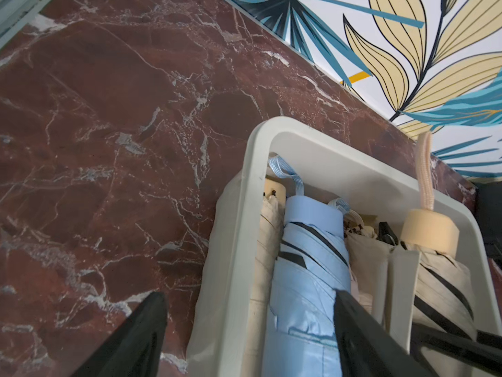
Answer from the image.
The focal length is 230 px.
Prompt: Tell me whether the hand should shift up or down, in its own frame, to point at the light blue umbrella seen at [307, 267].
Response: down

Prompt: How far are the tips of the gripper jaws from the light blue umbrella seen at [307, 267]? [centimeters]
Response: approx 8.0 cm

